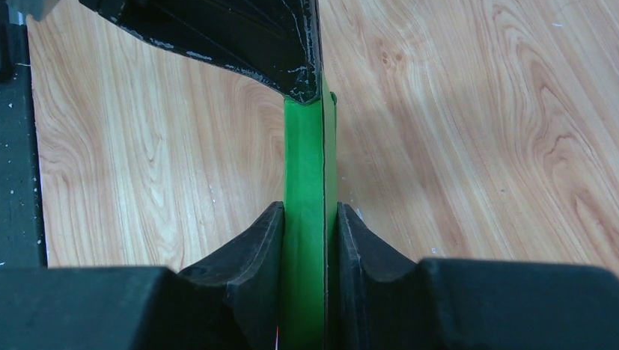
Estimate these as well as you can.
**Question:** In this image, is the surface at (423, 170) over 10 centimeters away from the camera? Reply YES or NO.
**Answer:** YES

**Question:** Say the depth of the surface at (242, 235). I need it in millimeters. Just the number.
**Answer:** 103

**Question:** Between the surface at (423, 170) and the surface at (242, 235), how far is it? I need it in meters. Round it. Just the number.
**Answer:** 0.16

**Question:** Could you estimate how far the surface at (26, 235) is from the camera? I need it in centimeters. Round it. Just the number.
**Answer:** 22

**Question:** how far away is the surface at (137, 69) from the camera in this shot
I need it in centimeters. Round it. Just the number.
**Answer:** 25

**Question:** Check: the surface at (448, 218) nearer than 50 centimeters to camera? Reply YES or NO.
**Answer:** YES

